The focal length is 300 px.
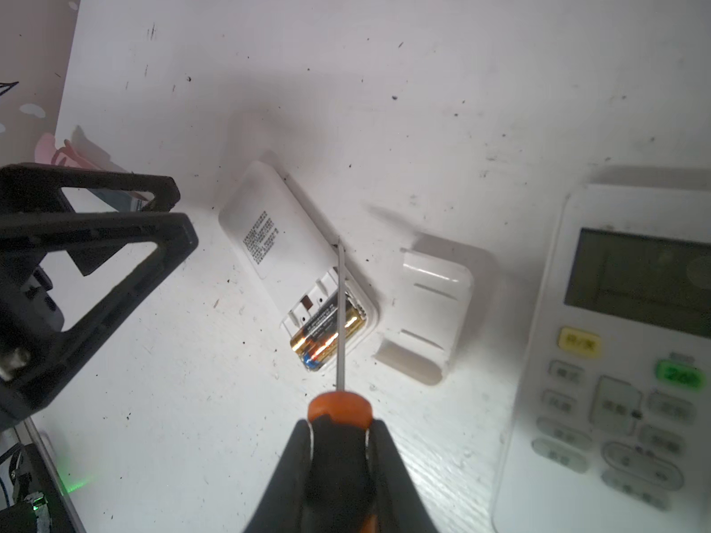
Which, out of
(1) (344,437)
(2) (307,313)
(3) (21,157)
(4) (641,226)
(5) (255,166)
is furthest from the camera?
(3) (21,157)

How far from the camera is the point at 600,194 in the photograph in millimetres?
110

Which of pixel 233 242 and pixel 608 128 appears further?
pixel 233 242

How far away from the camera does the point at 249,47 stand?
0.733ft

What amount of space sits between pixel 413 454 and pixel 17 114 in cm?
67.2

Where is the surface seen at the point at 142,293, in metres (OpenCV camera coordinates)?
(-0.088, 0.011, 0.120)

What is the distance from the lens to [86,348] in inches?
4.35

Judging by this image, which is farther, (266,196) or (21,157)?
(21,157)

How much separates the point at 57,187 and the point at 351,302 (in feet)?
0.588

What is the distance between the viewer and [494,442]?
0.443ft

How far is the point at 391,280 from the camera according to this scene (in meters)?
0.161

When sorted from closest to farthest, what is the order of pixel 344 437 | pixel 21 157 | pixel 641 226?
pixel 344 437
pixel 641 226
pixel 21 157

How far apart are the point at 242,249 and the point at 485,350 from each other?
15.0 centimetres

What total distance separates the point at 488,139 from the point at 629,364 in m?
0.097

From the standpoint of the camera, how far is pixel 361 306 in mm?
161

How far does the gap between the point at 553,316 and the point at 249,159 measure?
0.203 m

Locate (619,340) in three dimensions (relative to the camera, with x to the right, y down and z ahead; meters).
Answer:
(0.088, 0.023, 0.106)

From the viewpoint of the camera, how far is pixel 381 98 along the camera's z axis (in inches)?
6.61

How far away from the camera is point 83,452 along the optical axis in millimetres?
318

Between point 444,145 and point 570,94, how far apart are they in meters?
0.051

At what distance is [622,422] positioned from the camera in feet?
0.342

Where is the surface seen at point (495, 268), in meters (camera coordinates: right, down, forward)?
(0.062, 0.001, 0.138)
